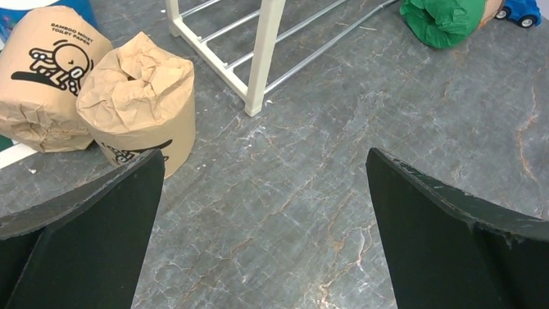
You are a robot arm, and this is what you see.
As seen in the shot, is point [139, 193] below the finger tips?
yes
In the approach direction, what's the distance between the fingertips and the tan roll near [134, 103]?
11.7 cm
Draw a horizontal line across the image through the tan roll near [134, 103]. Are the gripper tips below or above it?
below
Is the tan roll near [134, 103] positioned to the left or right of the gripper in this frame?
left
